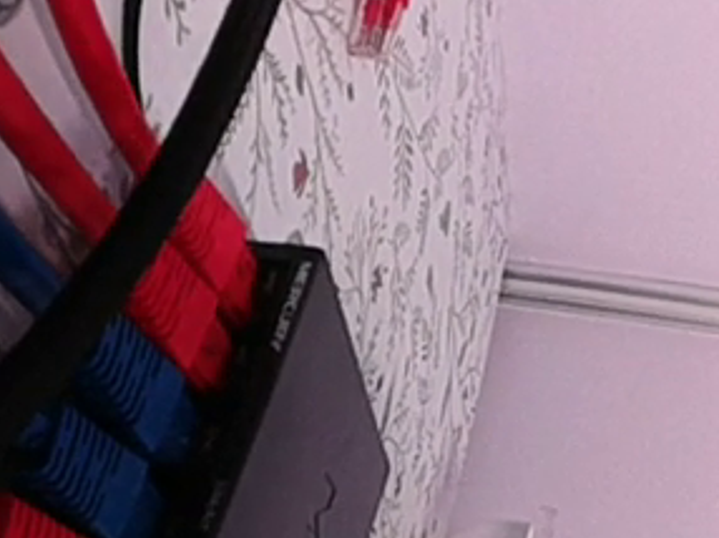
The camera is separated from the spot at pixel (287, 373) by 14.3 centimetres.
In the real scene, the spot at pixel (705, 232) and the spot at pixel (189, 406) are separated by 64.2 centimetres, point to point.
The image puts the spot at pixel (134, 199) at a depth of 9.8 centimetres.
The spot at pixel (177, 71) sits 15.2 centimetres from the camera.
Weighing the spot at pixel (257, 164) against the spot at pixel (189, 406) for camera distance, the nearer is the spot at pixel (189, 406).
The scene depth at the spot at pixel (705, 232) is 68.5 centimetres.
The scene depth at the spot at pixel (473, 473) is 70.8 centimetres.
